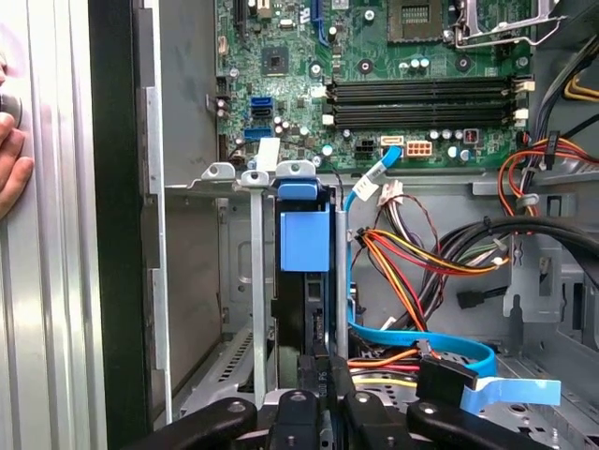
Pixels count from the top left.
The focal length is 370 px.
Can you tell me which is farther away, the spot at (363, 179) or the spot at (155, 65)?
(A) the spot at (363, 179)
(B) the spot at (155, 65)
(A)
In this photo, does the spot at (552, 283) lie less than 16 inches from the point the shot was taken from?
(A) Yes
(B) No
(A)
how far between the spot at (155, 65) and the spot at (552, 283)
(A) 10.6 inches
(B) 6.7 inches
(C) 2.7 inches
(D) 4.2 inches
(A)
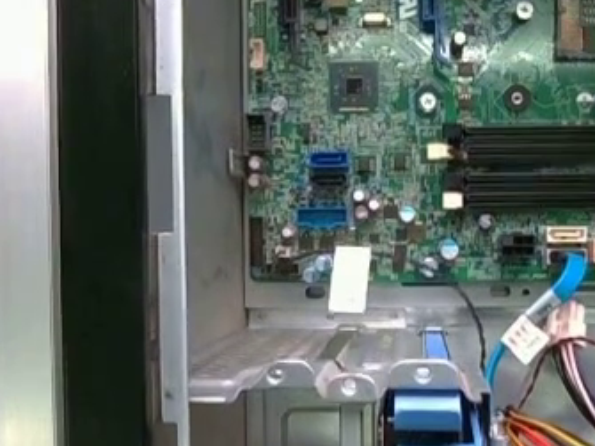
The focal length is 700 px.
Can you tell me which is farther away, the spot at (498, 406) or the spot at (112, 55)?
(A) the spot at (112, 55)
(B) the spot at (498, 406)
(B)
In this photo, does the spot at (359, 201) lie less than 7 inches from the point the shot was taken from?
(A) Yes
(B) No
(B)
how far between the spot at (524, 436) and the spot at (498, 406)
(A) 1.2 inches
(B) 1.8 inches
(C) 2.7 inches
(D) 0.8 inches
(B)
